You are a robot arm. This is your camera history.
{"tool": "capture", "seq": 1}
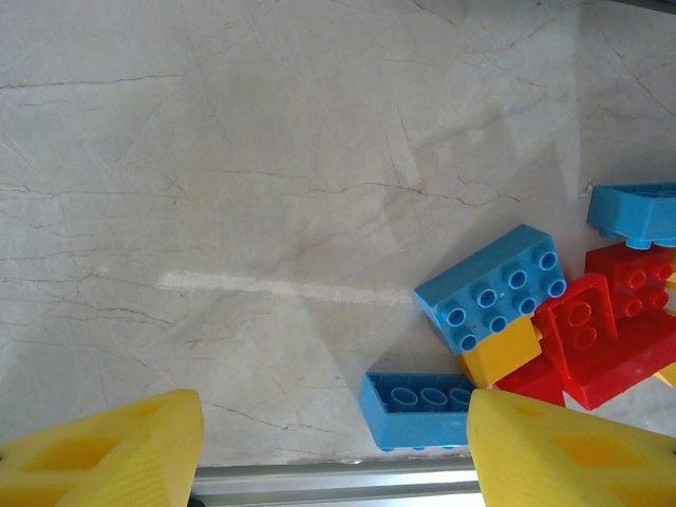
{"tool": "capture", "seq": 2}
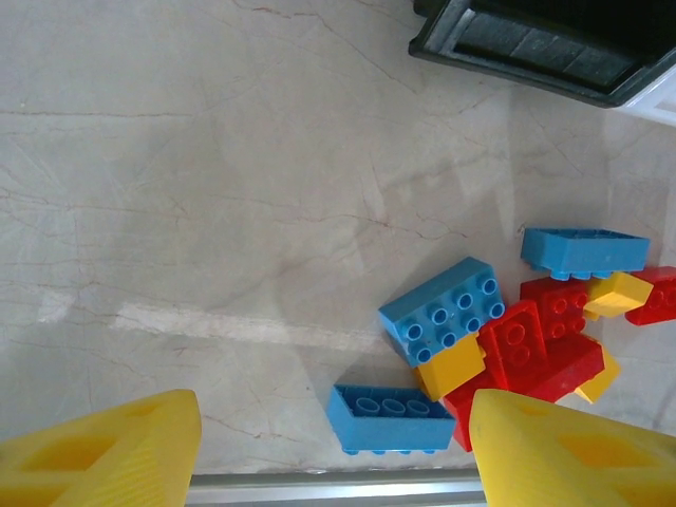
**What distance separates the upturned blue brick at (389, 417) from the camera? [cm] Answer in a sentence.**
From the lens, the upturned blue brick at (389, 417) is about 21.2 cm away.

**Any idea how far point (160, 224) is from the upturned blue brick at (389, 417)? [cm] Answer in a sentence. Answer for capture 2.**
Point (160, 224) and the upturned blue brick at (389, 417) are 14.6 cm apart.

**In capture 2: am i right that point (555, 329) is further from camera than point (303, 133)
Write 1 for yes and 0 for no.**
1

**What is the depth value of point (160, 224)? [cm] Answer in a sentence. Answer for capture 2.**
The distance between the lens and point (160, 224) is 18.3 cm.

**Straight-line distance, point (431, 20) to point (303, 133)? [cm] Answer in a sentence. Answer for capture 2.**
Measured point to point, point (431, 20) and point (303, 133) are 7.1 cm apart.

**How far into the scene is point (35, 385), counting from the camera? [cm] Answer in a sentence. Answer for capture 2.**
The camera is separated from point (35, 385) by 18.3 cm.

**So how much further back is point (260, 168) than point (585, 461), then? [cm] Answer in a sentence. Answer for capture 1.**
Seen from the camera, point (260, 168) lies further off than point (585, 461) by about 9.5 cm.

